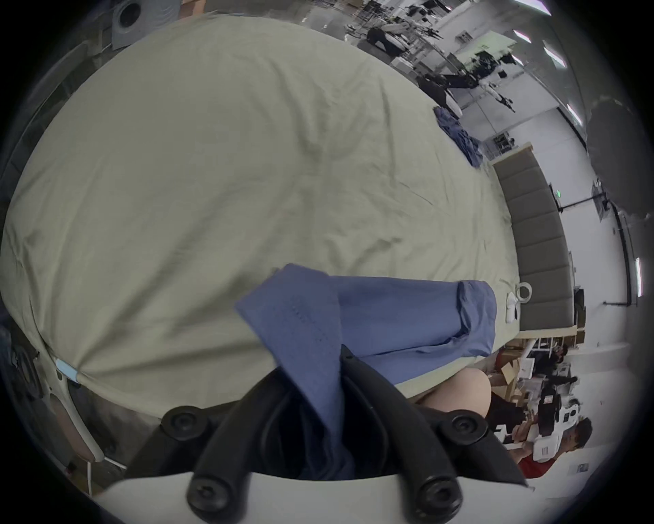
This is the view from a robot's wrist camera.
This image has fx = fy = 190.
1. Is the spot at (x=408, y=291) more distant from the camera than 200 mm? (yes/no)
yes
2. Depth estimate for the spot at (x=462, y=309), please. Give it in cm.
31.4 cm
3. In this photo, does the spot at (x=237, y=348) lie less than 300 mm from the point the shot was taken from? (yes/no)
yes
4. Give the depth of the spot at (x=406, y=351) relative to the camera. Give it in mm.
250 mm
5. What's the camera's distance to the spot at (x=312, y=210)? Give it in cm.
22.7 cm
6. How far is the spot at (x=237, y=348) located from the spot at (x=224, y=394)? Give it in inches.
2.2 in
